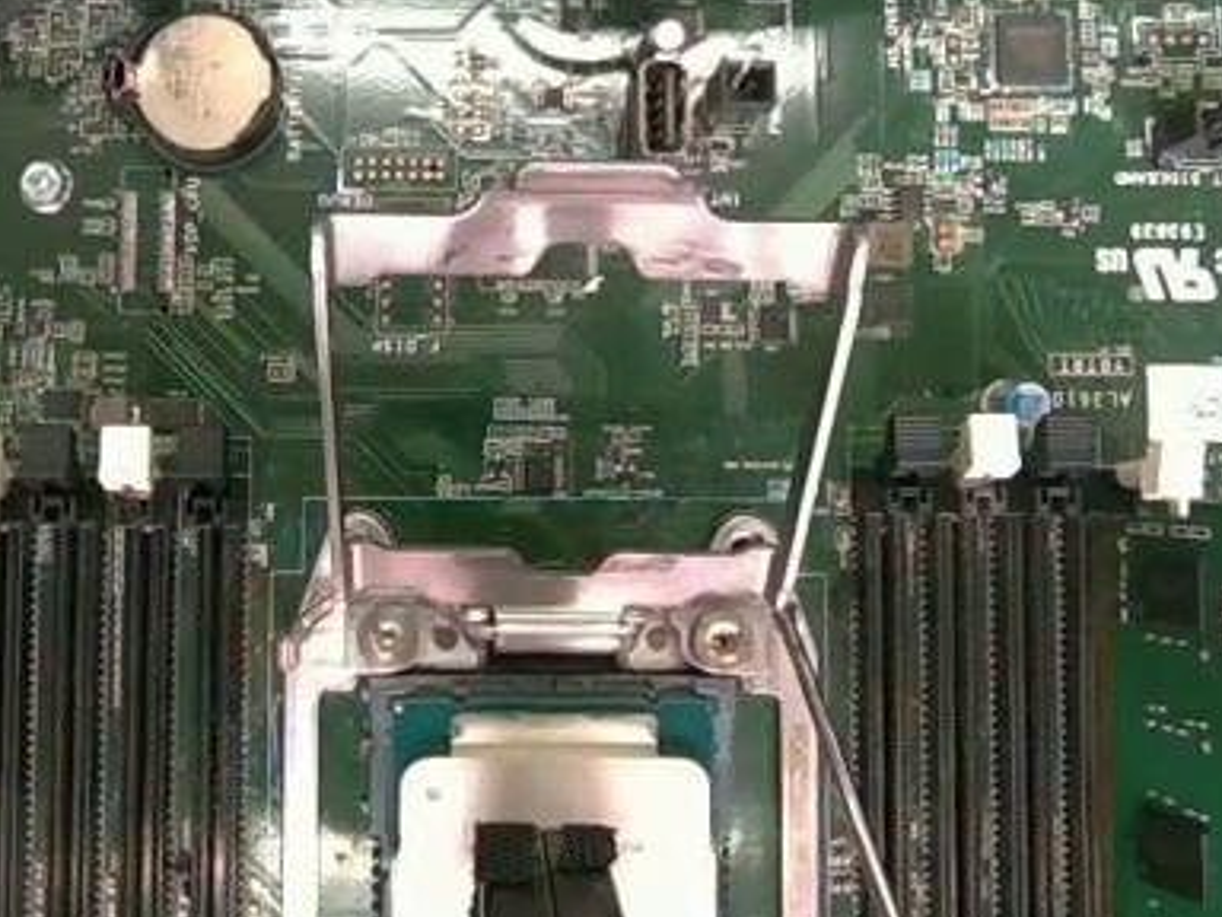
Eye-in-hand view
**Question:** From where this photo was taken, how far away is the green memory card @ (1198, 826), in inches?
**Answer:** Approximately 6.2 in.

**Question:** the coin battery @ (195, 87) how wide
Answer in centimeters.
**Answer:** roughly 2.2 cm

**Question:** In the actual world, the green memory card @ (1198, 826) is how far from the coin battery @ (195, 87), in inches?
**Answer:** approx 6.5 in

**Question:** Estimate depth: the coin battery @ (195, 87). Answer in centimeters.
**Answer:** I'd say 18.0 cm.

